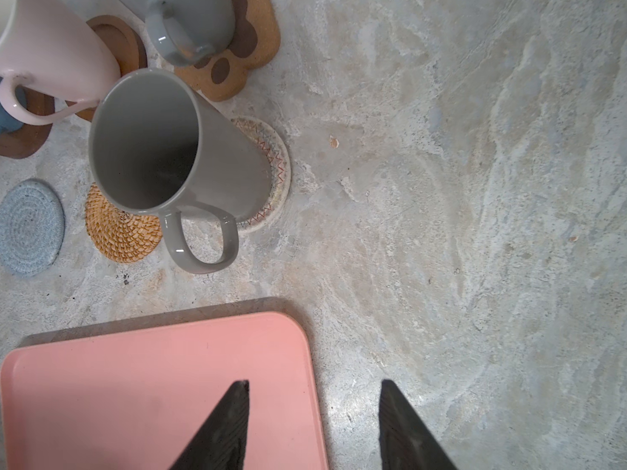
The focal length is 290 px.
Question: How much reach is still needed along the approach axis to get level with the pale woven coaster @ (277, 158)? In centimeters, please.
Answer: Something like 21.0 cm.

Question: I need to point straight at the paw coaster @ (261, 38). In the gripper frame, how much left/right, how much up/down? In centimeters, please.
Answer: It's 3.9 cm left and 12.1 cm up in the gripper's frame.

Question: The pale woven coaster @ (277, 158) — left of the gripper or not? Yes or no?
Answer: yes

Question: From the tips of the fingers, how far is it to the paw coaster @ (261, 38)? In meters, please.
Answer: That's about 0.294 m.

